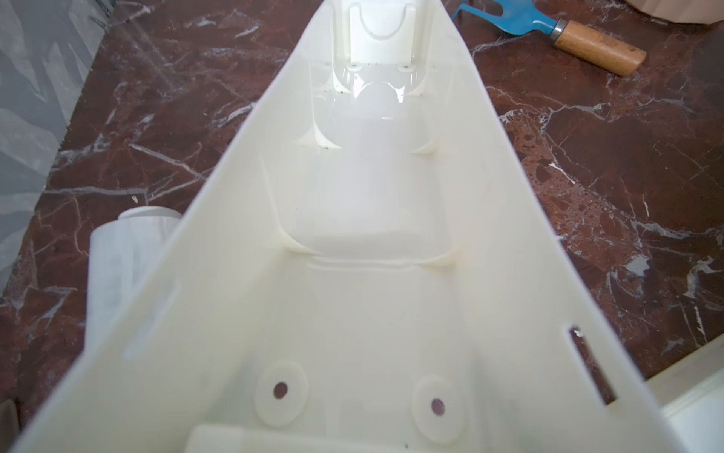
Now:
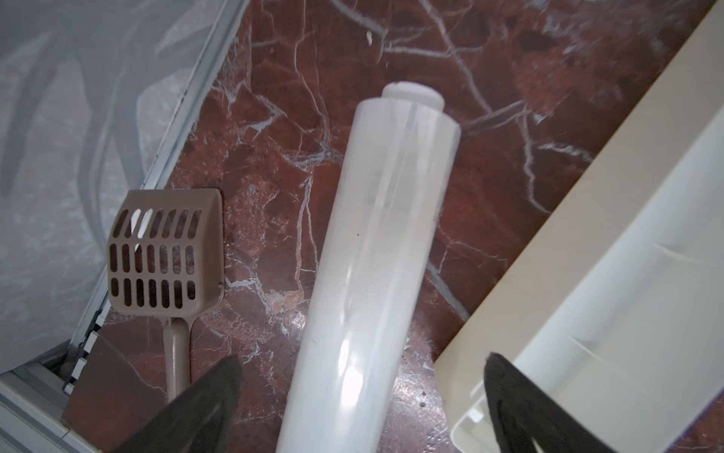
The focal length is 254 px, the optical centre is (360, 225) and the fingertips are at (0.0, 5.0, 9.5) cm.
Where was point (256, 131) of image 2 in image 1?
[49, 319]
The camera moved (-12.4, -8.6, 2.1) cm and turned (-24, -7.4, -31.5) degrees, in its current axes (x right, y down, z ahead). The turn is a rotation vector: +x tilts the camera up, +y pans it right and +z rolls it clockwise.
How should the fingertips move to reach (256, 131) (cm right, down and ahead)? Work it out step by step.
Same point in image 1: (49, 319)
Lens distortion: small
Without the rotation = (49, 319) rotated by (24, 7.4, 31.5) degrees = (127, 55)
Shift in x = 127 - 256 = -129 px
Pixels from centre = 127 - 360 = -233 px
Depth = (focal length * move right - pixels from centre * move ahead) / shift = (254 * (-12.4) - (-233) * 2.1) / (-129) = (-3149.6 - (-489.3)) / (-129) = -2660.3 / (-129) = 20.6 cm
Right of the camera: about -8.4 cm
Down from the camera: about -7.1 cm
Offset = (right, down, depth) - fingertips = (-8.4, -7.1, 20.6) - (0.0, 5.0, 9.5) = (-8.4, -12.1, 11.1) cm
Is that point where the fingertips would close? no
